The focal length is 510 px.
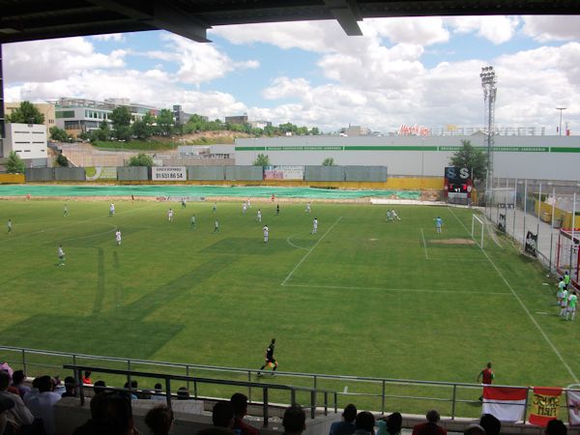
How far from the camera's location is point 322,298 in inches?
958

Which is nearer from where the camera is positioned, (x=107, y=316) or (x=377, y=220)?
(x=107, y=316)

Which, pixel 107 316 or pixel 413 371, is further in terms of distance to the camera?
pixel 107 316

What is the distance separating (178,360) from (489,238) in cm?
3183

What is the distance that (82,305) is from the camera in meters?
23.3

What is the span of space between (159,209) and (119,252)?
2768cm

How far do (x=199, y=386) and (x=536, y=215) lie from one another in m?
50.3

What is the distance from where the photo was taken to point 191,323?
20812 mm

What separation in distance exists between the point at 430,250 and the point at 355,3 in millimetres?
30144

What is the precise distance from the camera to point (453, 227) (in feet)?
156

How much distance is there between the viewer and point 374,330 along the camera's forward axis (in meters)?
20.0

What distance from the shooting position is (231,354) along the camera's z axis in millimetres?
17609

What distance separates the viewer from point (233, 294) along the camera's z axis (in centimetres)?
2498

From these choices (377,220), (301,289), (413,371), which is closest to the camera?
(413,371)

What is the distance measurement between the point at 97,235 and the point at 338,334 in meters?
29.7

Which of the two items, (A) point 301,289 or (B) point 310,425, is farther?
(A) point 301,289

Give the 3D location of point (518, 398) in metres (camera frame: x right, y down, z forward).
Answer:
(5.08, 4.03, 11.40)

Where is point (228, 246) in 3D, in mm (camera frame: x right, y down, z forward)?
(-4465, 2144, 37312)

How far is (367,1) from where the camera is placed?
792 cm

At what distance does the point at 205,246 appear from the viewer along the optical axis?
124 feet

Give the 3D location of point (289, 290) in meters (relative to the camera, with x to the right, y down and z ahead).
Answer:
(-0.02, 3.65, 25.69)

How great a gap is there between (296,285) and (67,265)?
14.9 metres

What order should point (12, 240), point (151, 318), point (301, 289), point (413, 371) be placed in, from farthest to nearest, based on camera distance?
point (12, 240)
point (301, 289)
point (151, 318)
point (413, 371)
